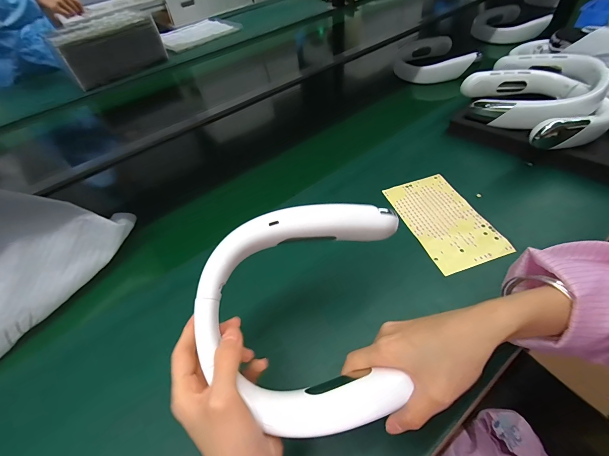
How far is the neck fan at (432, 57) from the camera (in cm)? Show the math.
Endpoints: (393, 67), (482, 54)
Real span ≈ 25.2 cm
Span in pixels = √((482 − 393)² + (67 − 54)²) = 90 px
Focal length ≈ 290 px
Depth = focal length × real span ÷ span in pixels = 290 × 25.2 ÷ 90 = 81.2 cm
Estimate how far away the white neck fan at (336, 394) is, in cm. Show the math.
Endpoints: (302, 205), (302, 438)
Real span ≈ 20.2 cm
Span in pixels = 438 − 205 = 233 px
Depth = focal length × real span ÷ span in pixels = 290 × 20.2 ÷ 233 = 25.1 cm
